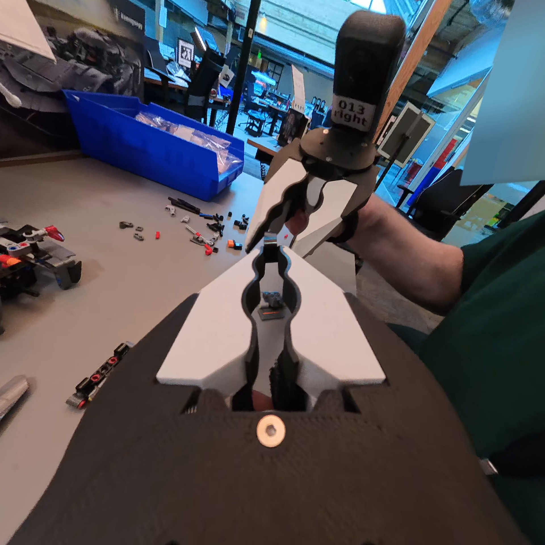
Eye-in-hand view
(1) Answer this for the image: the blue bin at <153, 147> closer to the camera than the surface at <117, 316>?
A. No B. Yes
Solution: A.
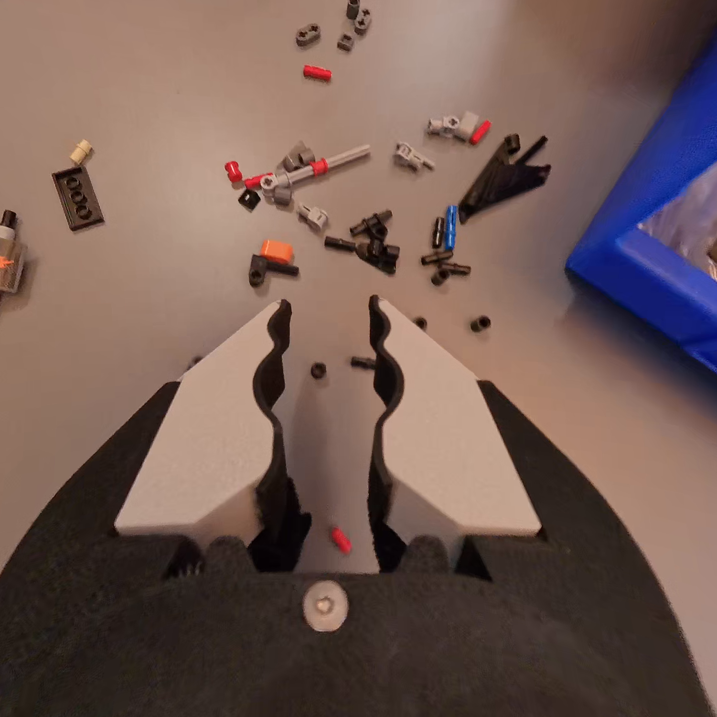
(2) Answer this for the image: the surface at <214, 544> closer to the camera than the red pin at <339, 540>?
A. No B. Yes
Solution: B.
